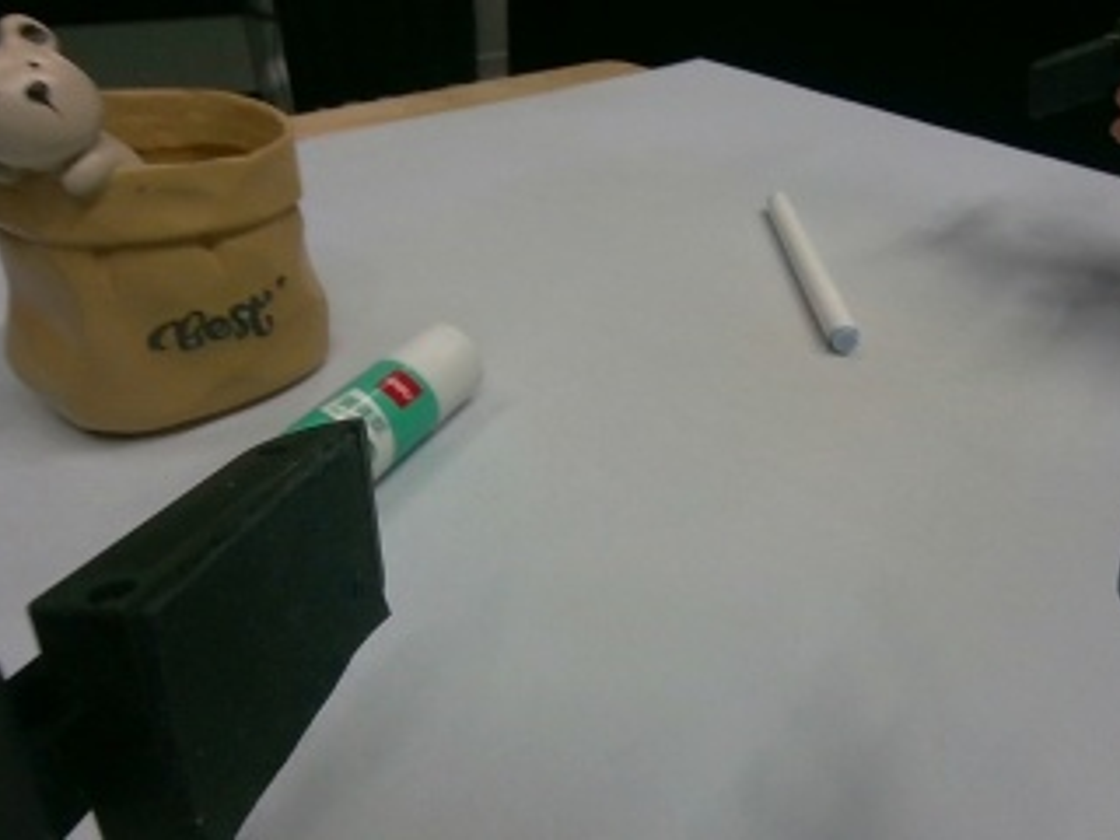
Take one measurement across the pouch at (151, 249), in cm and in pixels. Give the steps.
True size ≈ 9.9 cm
Opposite edges: (115, 94), (191, 421)
Apparent size = √((191 - 115)² + (421 - 94)²) = 336 px
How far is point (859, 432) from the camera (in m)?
0.262
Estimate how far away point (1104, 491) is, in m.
0.252
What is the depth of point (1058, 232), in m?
0.444
